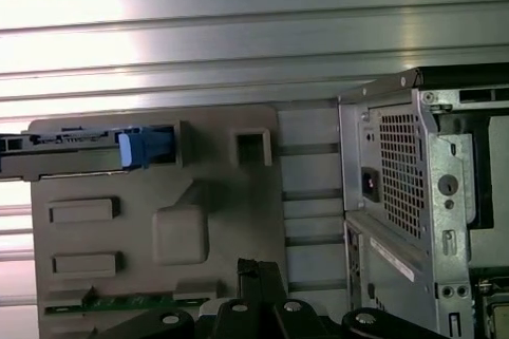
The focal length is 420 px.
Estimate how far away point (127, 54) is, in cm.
37.3
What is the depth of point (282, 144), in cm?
36.9
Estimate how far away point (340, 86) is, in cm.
37.0
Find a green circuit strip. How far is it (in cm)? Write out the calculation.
Pixel: (124, 303)
Opposite edges: (77, 304), (207, 299)
Apparent span = sqrt((207 - 77)^2 + (304 - 299)^2) = 130 px
Actual span: about 10.5 cm
Depth = focal length * actual span / apparent span = 420 * 10.5 / 130 = 33.9 cm
